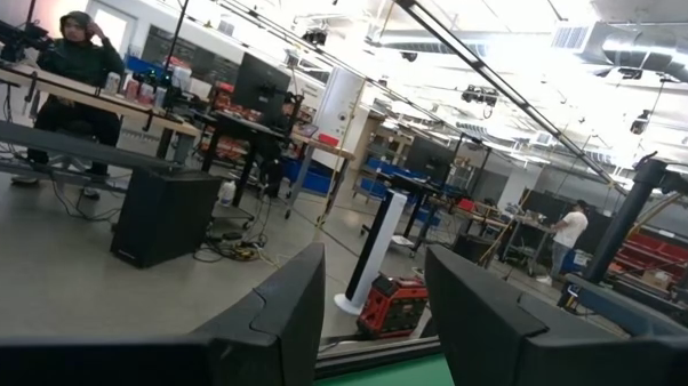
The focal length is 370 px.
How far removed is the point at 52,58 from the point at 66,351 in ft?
9.29

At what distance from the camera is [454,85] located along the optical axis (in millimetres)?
4888

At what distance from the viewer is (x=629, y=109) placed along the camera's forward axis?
13.371 ft

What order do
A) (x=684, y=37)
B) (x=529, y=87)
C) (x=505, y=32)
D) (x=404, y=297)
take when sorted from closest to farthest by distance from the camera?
(x=404, y=297) → (x=684, y=37) → (x=505, y=32) → (x=529, y=87)

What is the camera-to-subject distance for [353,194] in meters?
5.27

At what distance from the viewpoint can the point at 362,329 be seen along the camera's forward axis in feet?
6.78

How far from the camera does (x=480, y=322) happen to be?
2.85 inches

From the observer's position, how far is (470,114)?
499.7cm

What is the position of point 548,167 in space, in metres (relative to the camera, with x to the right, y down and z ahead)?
(2.670, -0.336, 4.828)

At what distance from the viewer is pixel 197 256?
220.6 centimetres

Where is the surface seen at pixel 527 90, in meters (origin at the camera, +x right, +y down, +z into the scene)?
(2.207, -1.230, 4.441)

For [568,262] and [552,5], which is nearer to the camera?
[552,5]

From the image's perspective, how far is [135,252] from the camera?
1.88 meters

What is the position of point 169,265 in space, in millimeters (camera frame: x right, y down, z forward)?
(-944, 393, 1990)

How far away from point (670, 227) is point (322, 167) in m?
3.90

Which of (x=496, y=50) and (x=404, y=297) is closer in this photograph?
(x=404, y=297)

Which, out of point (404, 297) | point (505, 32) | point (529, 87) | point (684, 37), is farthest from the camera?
point (529, 87)

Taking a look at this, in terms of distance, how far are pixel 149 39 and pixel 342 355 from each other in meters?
4.92

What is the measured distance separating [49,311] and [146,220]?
1.949ft

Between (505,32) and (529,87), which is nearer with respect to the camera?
(505,32)

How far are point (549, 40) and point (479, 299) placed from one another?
4.12 meters

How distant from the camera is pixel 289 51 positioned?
15.940 ft

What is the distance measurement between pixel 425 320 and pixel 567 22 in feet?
9.51
